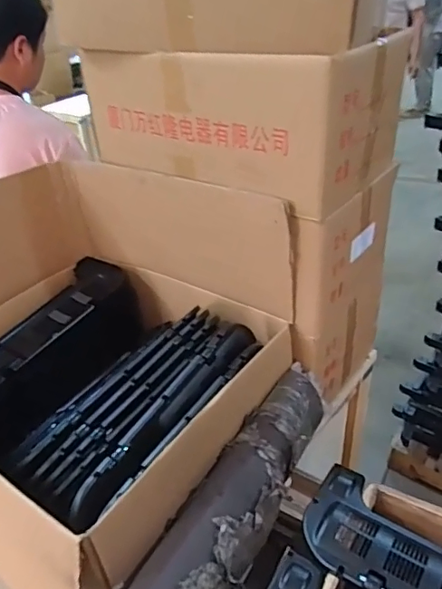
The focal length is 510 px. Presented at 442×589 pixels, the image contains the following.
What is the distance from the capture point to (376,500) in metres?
0.81

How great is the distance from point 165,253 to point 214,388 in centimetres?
38.8

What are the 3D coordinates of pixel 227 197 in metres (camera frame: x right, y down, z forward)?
(0.012, -0.178, 0.936)

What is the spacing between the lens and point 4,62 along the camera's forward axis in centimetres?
116.3

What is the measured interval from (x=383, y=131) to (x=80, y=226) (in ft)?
2.35

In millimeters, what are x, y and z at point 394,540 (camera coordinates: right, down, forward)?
(241, 341, 710)

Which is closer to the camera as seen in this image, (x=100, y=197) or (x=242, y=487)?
(x=242, y=487)

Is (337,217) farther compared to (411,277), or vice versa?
(411,277)

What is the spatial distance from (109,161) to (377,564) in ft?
2.91

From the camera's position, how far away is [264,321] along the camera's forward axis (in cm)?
105.5

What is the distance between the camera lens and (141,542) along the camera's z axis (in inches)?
30.01

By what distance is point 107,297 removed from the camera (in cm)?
113.8

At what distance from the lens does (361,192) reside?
0.95 m

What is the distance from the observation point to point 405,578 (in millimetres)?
670

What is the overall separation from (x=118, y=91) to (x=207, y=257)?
1.226ft

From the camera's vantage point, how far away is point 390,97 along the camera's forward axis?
935 millimetres

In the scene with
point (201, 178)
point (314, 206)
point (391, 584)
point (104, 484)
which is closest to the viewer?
point (391, 584)

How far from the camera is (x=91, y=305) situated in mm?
1112

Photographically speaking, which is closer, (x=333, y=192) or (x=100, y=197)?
(x=333, y=192)

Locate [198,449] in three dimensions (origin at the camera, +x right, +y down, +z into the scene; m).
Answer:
(-0.036, 0.254, 0.834)

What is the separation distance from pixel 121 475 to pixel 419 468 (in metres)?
1.35

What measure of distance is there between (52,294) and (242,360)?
1.642ft

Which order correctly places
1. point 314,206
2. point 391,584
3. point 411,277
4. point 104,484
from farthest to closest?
1. point 411,277
2. point 314,206
3. point 104,484
4. point 391,584
